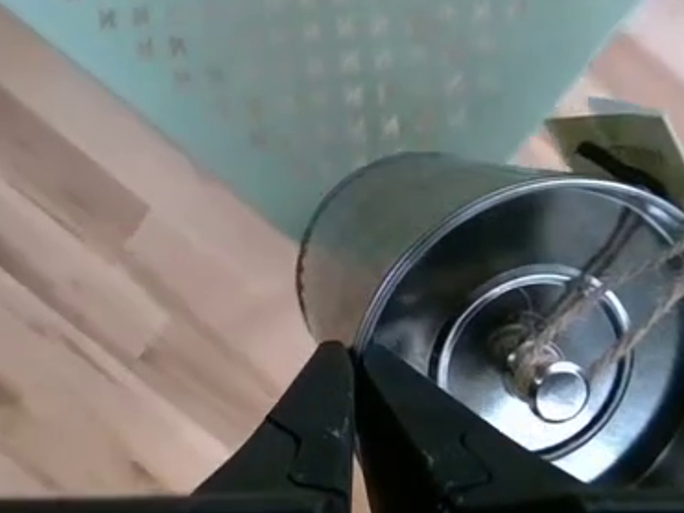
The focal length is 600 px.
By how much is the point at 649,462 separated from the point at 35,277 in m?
0.336

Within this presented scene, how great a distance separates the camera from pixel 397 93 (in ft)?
0.665

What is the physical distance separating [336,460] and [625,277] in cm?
8.1

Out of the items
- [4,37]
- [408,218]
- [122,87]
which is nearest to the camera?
[408,218]

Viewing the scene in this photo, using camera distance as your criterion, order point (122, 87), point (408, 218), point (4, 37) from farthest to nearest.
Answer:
point (4, 37) → point (122, 87) → point (408, 218)

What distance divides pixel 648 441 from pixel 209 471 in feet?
0.967

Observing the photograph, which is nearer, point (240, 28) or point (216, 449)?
point (240, 28)

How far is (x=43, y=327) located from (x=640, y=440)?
33.3 cm

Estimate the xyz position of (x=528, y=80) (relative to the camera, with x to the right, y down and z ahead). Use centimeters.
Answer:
(6.2, -5.9, 20.4)

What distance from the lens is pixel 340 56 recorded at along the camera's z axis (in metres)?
0.201

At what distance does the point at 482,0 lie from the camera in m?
0.201

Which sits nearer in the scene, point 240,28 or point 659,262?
point 659,262

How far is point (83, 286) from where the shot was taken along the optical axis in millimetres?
354

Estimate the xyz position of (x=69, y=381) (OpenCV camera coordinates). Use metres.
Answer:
(-0.170, 0.077, 0.359)

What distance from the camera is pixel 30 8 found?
194 mm

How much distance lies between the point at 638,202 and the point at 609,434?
1.99 inches

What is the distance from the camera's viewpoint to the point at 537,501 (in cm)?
4.2

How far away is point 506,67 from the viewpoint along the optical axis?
0.667ft

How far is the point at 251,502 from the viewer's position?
3.5 cm

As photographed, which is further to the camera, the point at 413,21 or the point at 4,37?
the point at 4,37

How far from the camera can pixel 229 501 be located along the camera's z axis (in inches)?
1.37

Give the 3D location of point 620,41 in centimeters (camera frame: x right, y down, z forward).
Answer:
(16.0, -12.4, 35.5)

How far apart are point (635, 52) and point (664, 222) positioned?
11.12 inches
